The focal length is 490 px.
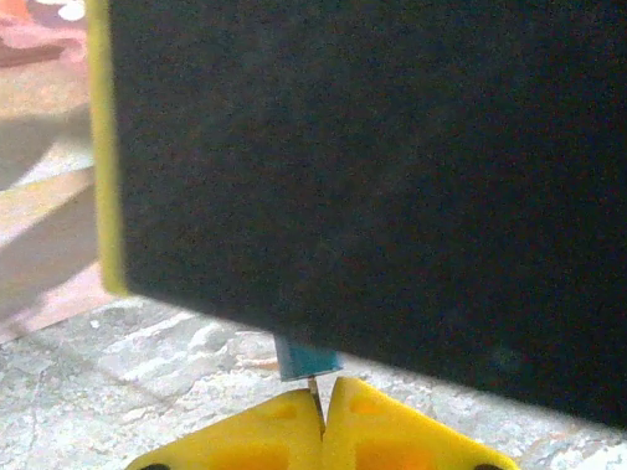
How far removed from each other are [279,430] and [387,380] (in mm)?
84

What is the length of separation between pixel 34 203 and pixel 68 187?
0.038 feet

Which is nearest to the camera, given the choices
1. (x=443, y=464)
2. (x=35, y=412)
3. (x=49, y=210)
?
(x=443, y=464)

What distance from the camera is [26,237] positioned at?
0.495 feet

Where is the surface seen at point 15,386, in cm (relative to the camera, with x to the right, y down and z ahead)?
(-8.5, 4.3, 13.7)

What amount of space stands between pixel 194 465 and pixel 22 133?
0.15m

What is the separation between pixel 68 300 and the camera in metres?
0.15

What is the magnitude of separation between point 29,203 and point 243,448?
0.12m

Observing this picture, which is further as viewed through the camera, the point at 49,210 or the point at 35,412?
the point at 49,210

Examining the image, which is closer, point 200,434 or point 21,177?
point 200,434

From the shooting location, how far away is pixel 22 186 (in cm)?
15.7

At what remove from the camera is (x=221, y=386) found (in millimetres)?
144

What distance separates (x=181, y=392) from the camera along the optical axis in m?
0.14

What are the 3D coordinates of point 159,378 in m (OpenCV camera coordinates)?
(-0.045, 0.042, 0.143)

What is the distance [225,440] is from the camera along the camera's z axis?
0.07 m

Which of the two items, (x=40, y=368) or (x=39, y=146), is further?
(x=39, y=146)

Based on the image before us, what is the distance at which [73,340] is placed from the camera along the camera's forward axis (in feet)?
0.47

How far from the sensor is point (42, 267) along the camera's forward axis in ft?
0.49

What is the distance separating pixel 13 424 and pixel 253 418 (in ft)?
0.31

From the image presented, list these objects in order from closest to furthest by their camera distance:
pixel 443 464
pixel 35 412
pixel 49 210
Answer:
pixel 443 464 → pixel 35 412 → pixel 49 210

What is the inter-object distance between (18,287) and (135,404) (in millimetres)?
51

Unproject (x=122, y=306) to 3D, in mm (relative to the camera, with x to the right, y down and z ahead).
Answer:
(-60, 22, 152)

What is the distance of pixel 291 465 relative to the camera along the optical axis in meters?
0.07
